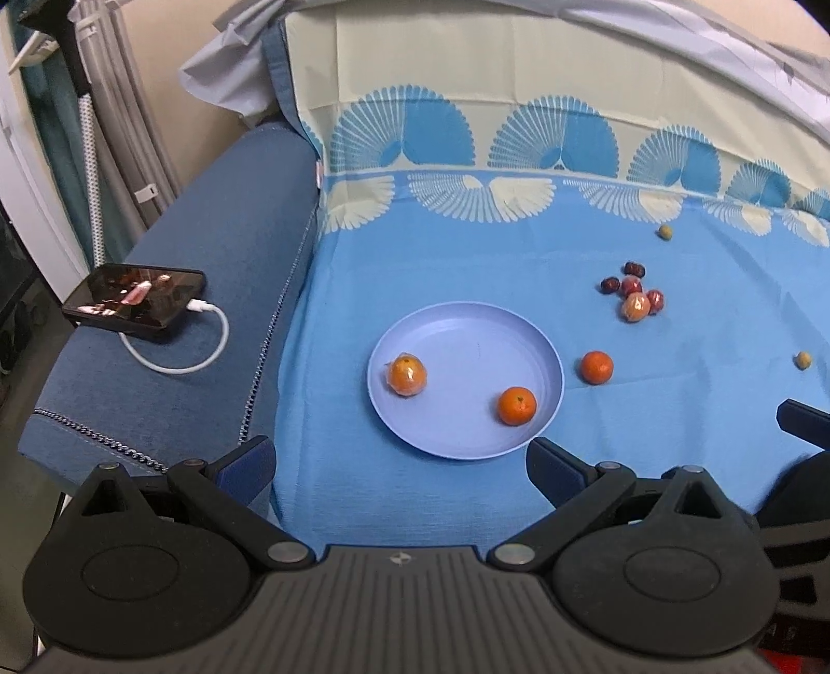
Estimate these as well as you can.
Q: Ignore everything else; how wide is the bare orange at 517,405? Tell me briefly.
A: About 1.5 inches.
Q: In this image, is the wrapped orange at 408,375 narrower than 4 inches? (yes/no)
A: Yes.
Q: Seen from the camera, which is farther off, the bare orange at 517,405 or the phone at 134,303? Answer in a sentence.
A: I think the bare orange.
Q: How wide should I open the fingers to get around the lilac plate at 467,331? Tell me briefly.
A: 7.9 inches wide.
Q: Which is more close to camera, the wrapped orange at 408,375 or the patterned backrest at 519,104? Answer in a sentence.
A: The wrapped orange is the nearer one.
